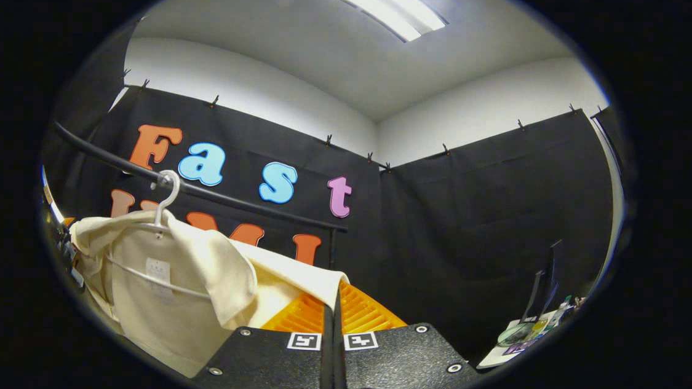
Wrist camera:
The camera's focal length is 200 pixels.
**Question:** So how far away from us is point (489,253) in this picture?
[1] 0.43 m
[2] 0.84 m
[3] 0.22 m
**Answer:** [2]

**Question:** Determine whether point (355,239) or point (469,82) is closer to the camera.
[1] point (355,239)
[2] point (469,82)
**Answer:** [1]

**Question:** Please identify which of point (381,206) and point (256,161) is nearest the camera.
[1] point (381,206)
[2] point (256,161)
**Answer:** [2]

